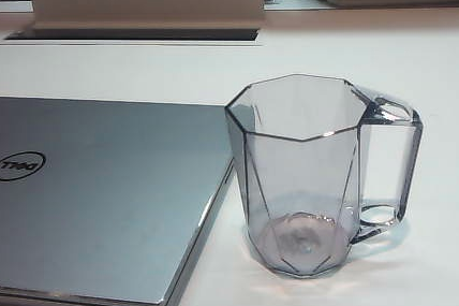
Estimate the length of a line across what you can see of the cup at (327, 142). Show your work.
Physical size ≈ 10.6 cm
Opposite edges: (314, 76), (349, 249)
Size in the image = √((349 − 314)² + (249 − 76)²) = 177 px
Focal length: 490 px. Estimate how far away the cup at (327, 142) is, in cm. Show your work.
Depth = focal length × physical size ÷ size in the image = 490 × 10.6 ÷ 177 = 29.3 cm
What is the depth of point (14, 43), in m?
0.701
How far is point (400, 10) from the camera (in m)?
0.738
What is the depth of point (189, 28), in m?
0.716
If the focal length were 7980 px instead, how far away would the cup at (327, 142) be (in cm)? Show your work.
Depth = focal length × physical size ÷ size in the image = 7980 × 10.6 ÷ 177 = 477.9 cm
